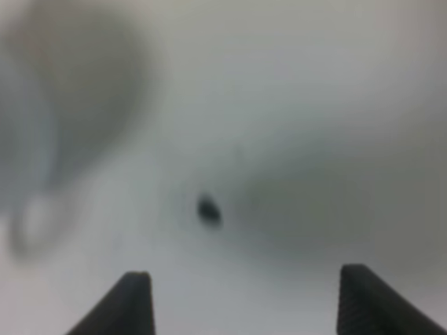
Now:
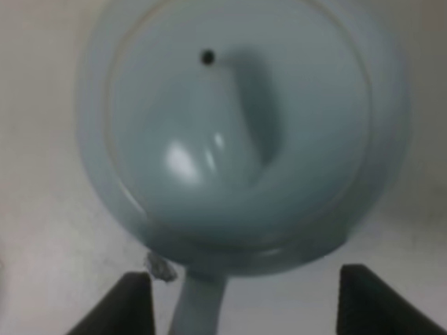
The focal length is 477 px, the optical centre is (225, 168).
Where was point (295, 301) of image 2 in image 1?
[70, 276]
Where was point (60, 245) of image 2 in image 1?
out of view
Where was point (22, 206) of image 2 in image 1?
out of view
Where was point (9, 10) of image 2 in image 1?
out of view
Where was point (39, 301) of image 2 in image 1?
out of view
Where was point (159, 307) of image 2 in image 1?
out of view
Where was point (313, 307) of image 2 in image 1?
[86, 279]
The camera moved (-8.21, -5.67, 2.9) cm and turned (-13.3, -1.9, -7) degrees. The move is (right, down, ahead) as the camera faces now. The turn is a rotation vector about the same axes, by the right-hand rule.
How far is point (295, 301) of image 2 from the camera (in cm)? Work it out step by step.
In image 1: (70, 276)
Lens distortion: small
Without the rotation = (70, 276) rotated by (13.3, 1.9, 7) degrees = (85, 145)
Parallax in x = 85 − 295 = -210 px
Pixels from centre = 85 − 225 = -140 px
Depth = (focal length × move right − pixels from centre × move ahead) ÷ parallax = (477 × (-8.21) − (-140) × 2.9) ÷ (-210) = (-3916.17 − (-406)) ÷ (-210) = -3510.17 ÷ (-210) = 16.7 cm
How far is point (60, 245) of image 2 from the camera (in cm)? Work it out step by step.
In image 1: out of view, so can't triangulate
Depth ≈ 17.3 cm
